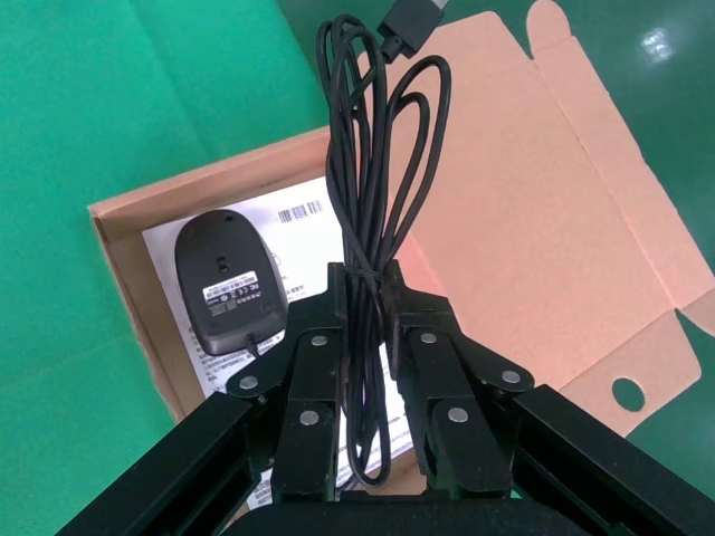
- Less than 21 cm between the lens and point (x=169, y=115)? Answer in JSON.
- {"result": false}
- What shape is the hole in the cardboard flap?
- The hole is round.
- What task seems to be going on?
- Packing or unpacking a computer mouse
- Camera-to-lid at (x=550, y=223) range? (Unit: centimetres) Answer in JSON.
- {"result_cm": 37.4}
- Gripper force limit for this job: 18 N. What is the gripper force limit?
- The gripper force limit is 18 N.
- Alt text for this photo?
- A black gripper holds a bundled black cable over an open cardboard box with a mouse inside.
